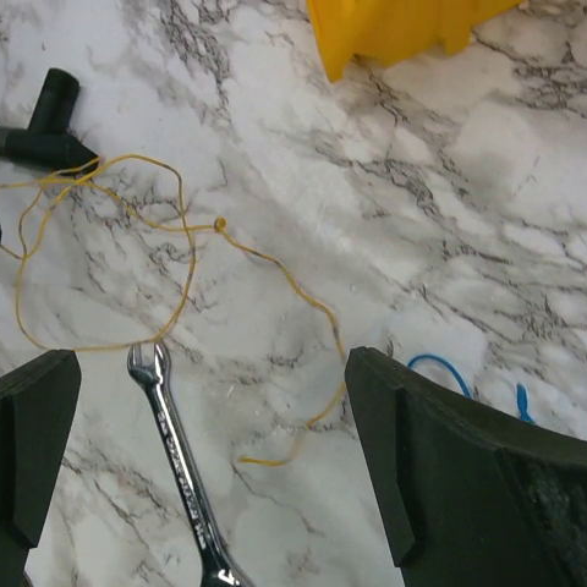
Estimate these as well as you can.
> how much to nudge the hand left or right for the yellow bin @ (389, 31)
(Unit: millimeters) A rough figure will do.
right by 73
> Estimate how much forward motion is left before the fingertips come level with the yellow bin. (Unit: millimeters) A rough figure will do.
131
